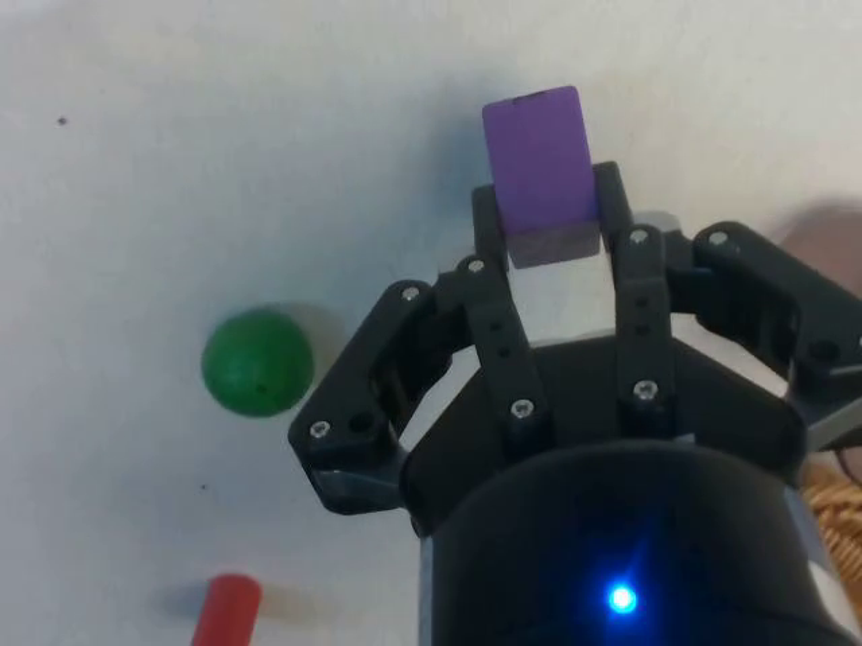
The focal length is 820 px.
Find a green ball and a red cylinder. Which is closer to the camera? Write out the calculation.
Green ball: at (256, 364), depth: about 31.1 cm
Red cylinder: at (225, 625), depth: about 41.2 cm
Depths: 31.1 < 41.2
Closer: green ball
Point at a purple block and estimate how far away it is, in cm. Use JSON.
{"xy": [534, 131], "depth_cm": 22.3}
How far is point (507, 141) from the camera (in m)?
0.225
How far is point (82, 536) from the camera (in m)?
0.423
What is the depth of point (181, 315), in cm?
34.3
